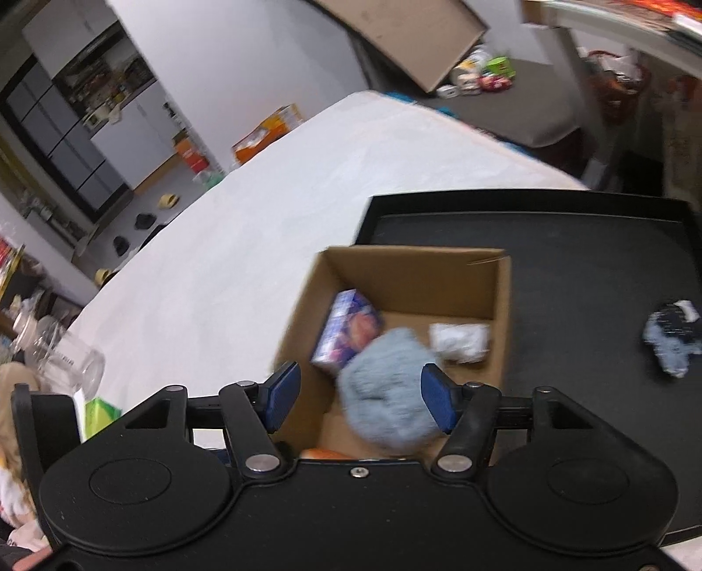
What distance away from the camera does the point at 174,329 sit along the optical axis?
17.24 inches

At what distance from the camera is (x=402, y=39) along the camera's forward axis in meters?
0.570

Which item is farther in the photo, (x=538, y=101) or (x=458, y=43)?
(x=458, y=43)

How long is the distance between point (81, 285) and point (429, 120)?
2.038m

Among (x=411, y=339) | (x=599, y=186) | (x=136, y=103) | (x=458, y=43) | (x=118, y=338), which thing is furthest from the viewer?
(x=136, y=103)

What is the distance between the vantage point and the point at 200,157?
1797mm

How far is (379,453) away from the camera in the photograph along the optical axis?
24.5 centimetres

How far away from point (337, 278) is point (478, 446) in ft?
0.752

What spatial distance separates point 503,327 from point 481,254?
0.058 meters

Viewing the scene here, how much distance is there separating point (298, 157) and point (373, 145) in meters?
0.156

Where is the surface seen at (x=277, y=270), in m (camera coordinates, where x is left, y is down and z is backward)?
(0.108, -0.025, -0.422)

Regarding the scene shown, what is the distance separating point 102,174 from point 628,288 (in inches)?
138.61

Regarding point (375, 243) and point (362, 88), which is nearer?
point (375, 243)

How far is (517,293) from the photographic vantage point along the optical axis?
28.9cm

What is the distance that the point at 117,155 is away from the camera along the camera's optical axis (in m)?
1.918

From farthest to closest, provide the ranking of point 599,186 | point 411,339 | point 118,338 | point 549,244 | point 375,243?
1. point 599,186
2. point 118,338
3. point 375,243
4. point 549,244
5. point 411,339

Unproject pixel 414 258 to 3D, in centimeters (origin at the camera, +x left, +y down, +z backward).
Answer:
(-4.1, -2.3, -24.2)

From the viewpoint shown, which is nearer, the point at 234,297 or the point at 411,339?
the point at 411,339

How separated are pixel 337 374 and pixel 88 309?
29.87 inches

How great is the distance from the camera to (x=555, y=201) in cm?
30.5

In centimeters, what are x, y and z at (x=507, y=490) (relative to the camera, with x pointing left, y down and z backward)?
(-2.6, 3.5, -4.5)

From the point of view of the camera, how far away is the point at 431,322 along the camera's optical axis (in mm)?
297

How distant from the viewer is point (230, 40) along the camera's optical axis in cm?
105.3
